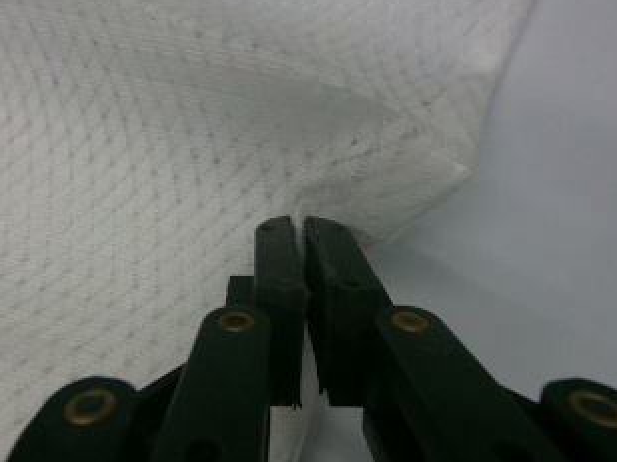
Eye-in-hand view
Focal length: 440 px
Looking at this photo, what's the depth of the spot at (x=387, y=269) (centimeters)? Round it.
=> 13 cm
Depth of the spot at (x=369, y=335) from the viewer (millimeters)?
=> 75 mm
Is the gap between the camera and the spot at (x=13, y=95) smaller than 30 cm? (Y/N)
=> Y
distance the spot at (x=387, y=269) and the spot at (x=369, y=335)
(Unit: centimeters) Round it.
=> 6 cm
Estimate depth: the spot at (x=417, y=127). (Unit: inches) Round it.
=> 5 in
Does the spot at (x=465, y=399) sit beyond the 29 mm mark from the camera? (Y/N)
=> Y
